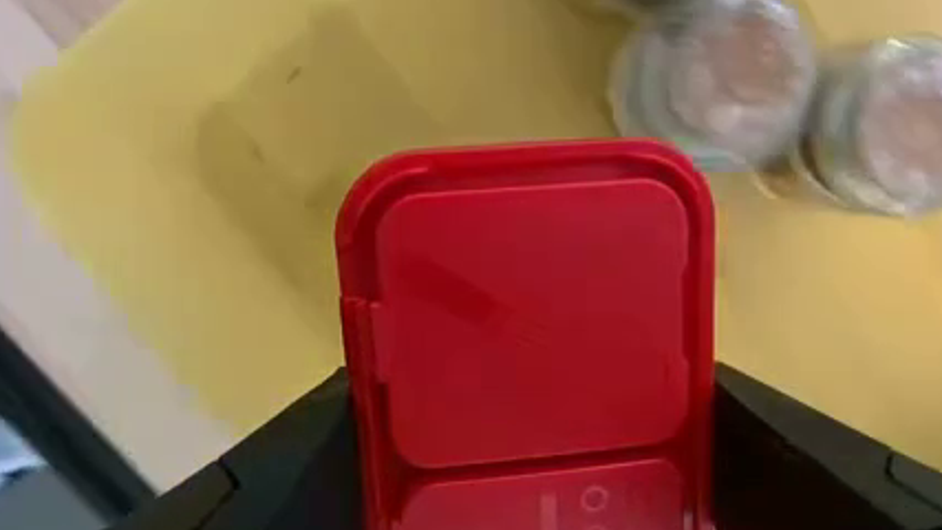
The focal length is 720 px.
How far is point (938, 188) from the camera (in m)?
0.15
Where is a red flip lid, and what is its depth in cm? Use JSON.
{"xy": [526, 387], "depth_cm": 8.9}
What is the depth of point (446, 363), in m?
0.09
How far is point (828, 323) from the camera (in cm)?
21.6
